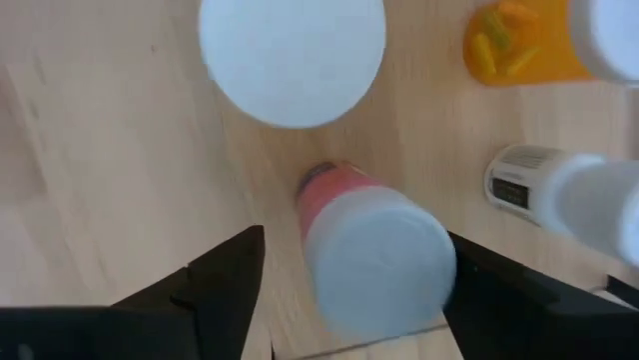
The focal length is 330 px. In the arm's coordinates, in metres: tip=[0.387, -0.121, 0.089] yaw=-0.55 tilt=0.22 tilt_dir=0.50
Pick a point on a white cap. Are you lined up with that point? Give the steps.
White cap: pixel (380, 249)
Going straight down, the gripper lands at: (348, 236)
Gap right in the image: about 0.003 m
Gap up in the image: about 0.004 m
Image right, in the arm's axes = (cos(yaw), sin(yaw)) = (cos(-0.55), sin(-0.55)) = (0.853, -0.523)
Image up, in the arm's axes = (-sin(yaw), cos(yaw)) = (0.523, 0.853)
Move = gap right * image right + gap up * image up = 0.003 * (0.853, -0.523) + 0.004 * (0.523, 0.853) = (0.005, 0.002) m
New position = tip + move = (0.387, -0.121) + (0.005, 0.002) = (0.392, -0.119) m
Distance to move = sqrt(0.005^2 + 0.002^2) = 0.005 m
Lined up (within 0.02 m)? 0.005 < 0.02, so yes
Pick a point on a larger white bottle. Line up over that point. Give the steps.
Larger white bottle: pixel (569, 190)
Going straight down, the gripper lands at: (348, 236)
Gap right in the image: about 0.085 m
Gap up in the image: about 0.013 m
Image right, in the arm's axes = (cos(yaw), sin(yaw)) = (cos(-0.55), sin(-0.55)) = (0.853, -0.523)
Image up, in the arm's axes = (-sin(yaw), cos(yaw)) = (0.523, 0.853)
Move = gap right * image right + gap up * image up = 0.085 * (0.853, -0.523) + 0.013 * (0.523, 0.853) = (0.079, -0.033) m
New position = tip + move = (0.387, -0.121) + (0.079, -0.033) = (0.466, -0.154) m
Distance to move = sqrt(0.079^2 + (-0.033)^2) = 0.086 m
Already lined up (within 0.02 m)? 0.086 >= 0.02, so no
